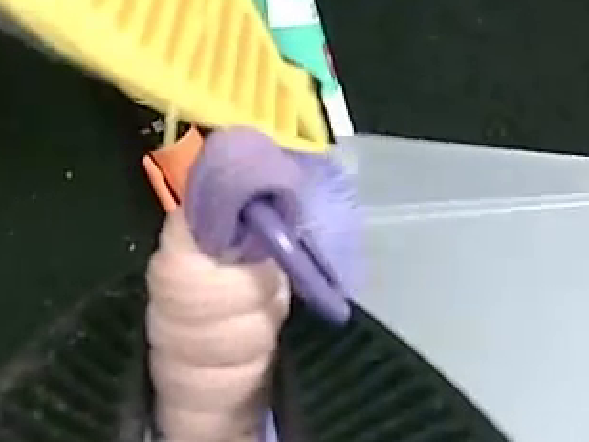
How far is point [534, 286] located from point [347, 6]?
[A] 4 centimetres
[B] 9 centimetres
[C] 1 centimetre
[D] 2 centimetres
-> B
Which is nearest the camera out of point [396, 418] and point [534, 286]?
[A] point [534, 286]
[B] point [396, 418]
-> B
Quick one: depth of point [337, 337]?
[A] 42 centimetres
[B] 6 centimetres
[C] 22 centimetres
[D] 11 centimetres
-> D
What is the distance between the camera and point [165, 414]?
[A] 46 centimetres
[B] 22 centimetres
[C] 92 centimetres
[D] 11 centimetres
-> D
